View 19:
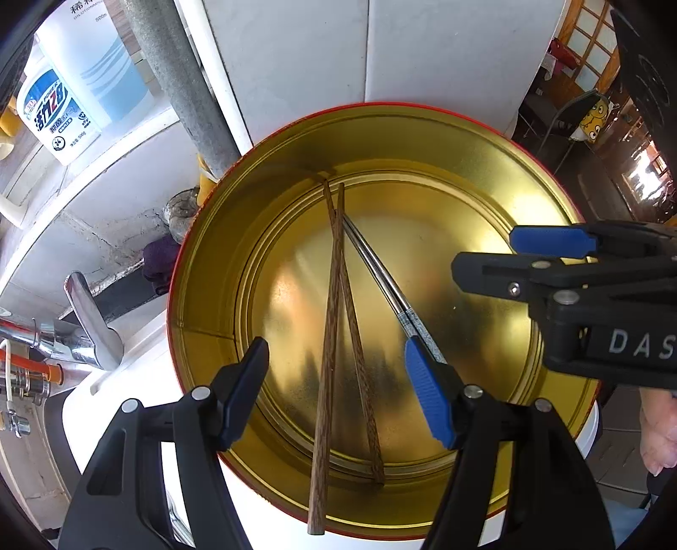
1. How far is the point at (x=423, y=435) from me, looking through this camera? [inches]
6.1
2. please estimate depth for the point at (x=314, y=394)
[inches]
6.9
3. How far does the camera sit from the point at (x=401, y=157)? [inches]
8.2
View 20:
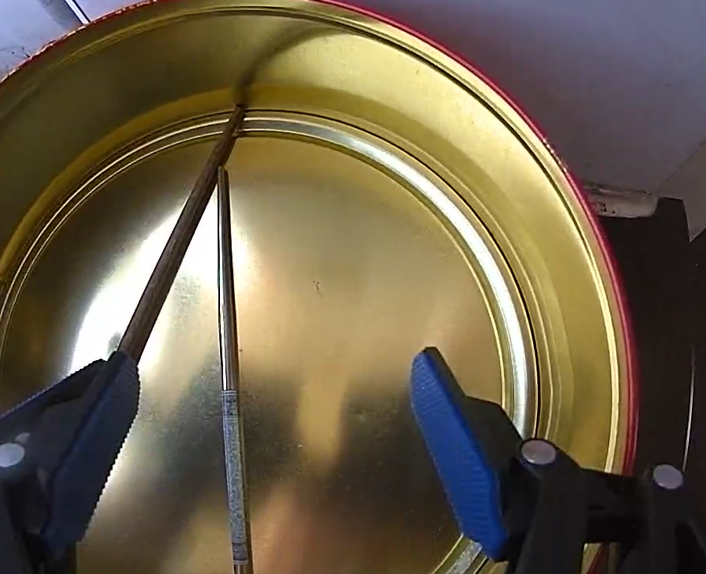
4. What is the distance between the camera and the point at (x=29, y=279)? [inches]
8.2
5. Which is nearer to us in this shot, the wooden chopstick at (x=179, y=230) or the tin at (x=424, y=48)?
tin
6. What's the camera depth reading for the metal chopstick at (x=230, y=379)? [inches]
7.3
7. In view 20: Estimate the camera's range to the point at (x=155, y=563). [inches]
6.6
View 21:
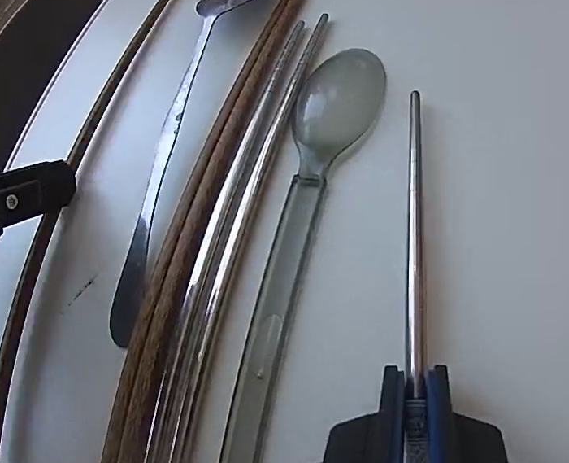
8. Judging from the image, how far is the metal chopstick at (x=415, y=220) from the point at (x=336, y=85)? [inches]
2.5
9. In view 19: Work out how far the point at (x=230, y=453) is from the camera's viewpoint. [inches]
3.8
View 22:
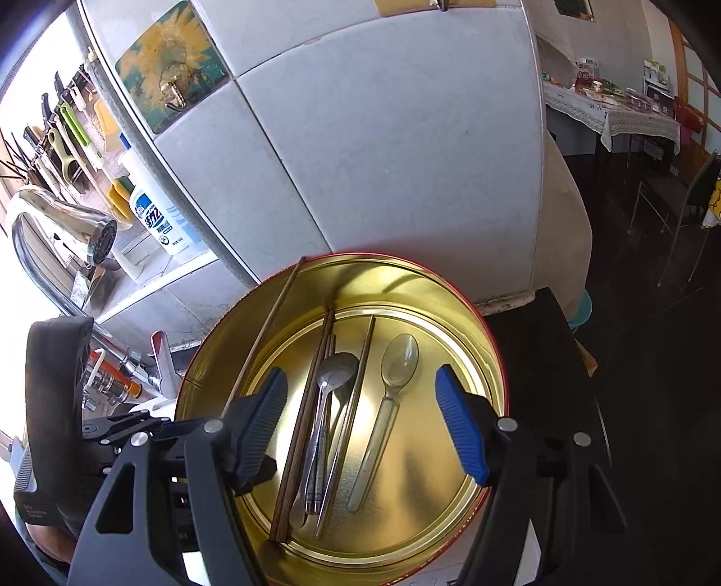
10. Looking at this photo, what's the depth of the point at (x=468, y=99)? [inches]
5.4
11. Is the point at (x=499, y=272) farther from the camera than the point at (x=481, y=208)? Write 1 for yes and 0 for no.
1
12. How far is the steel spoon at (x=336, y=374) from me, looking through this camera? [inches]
9.8
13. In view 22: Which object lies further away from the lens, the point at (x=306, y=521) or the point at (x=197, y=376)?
point at (x=197, y=376)
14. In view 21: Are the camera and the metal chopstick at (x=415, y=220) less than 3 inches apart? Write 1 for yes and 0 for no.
0
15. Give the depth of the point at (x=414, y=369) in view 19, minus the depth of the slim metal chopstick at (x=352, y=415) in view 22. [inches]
-4.9
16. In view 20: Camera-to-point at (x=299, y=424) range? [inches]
7.1
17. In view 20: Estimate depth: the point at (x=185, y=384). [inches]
7.3
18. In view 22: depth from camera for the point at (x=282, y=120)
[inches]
5.9
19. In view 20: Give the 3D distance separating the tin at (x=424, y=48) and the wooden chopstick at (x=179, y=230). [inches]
5.1
